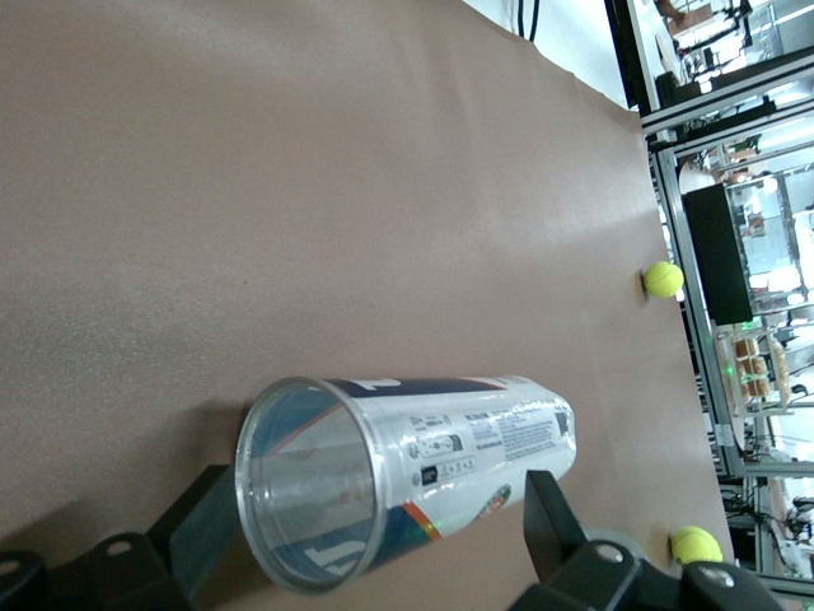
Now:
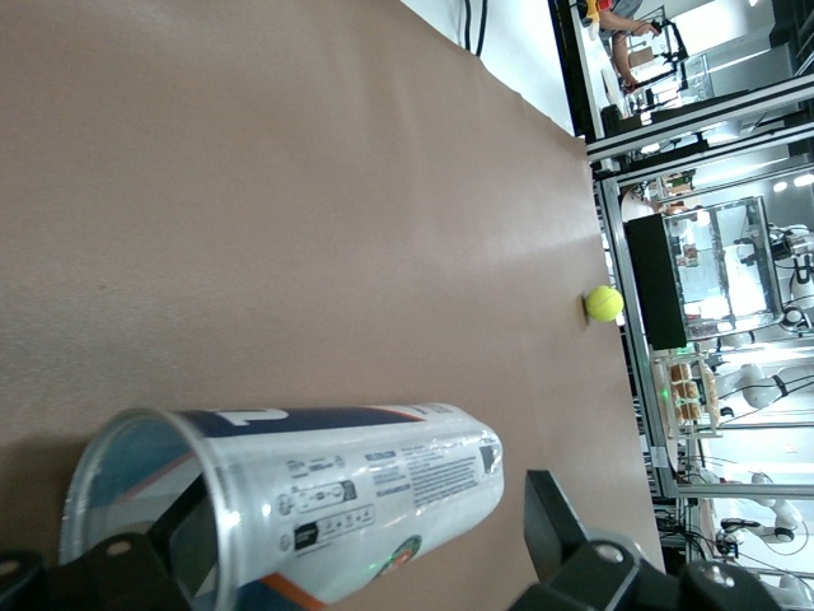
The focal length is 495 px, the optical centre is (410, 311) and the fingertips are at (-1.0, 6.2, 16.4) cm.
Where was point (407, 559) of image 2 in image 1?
[499, 506]
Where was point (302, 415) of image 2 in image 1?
[411, 383]
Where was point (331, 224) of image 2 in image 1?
[411, 217]
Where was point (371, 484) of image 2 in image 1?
[472, 439]
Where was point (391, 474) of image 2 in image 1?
[486, 431]
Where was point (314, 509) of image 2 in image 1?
[433, 456]
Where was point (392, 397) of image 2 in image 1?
[470, 371]
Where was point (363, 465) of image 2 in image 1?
[464, 423]
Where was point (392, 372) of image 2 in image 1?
[468, 348]
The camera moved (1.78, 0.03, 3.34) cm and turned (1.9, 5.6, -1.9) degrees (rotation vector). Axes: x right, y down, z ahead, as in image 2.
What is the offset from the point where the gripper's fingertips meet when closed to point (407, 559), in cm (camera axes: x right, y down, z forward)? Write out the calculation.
Match in image 1: (499, 506)
Lens distortion: small
With the camera's turn undone = (499, 506) rotated by (-1.9, -5.6, 1.9) degrees = (444, 525)
Parallax in x = 444 − 407 = 37 px
Pixels from centre = 444 − 410 = 34 px
Depth = (focal length × move right − pixels from centre × move ahead) ÷ parallax = (495 × 1.78 − 34 × 3.34) ÷ 37 = (881.1 − 113.56) ÷ 37 = 767.54 ÷ 37 = 20.7 cm
Right of the camera = (x − centre x) × depth ÷ focal length = (407 − 410) × 20.7 ÷ 495 = -0.1 cm
Down from the camera = (y − centre y) × depth ÷ focal length = (559 − 311) × 20.7 ÷ 495 = 10.4 cm
From the fingertips = (right, down, depth) − fingertips = (-0.1, 10.4, 20.7) − (-1.0, 6.2, 16.4) = (0.9, 4.2, 4.3) cm
Would closing now pinch that exact spot? no
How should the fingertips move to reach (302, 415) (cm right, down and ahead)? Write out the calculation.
Match in image 1: (411, 383)
Lens distortion: small
With the camera's turn undone = (411, 383) rotated by (-1.9, -5.6, 1.9) degrees = (360, 399)
Parallax in x = 360 − 302 = 58 px
Pixels from centre = 360 − 410 = -50 px
Depth = (focal length × move right − pixels from centre × move ahead) ÷ parallax = (495 × 1.78 − (-50) × 3.34) ÷ 58 = (881.1 − (-167)) ÷ 58 = 1048.1 ÷ 58 = 18.1 cm
Right of the camera = (x − centre x) × depth ÷ focal length = (302 − 410) × 18.1 ÷ 495 = -3.9 cm
Down from the camera = (y − centre y) × depth ÷ focal length = (415 − 311) × 18.1 ÷ 495 = 3.8 cm
From the fingertips = (right, down, depth) − fingertips = (-3.9, 3.8, 18.1) − (-1.0, 6.2, 16.4) = (-2.9, -2.4, 1.7) cm
Would closing now pinch that exact spot? no
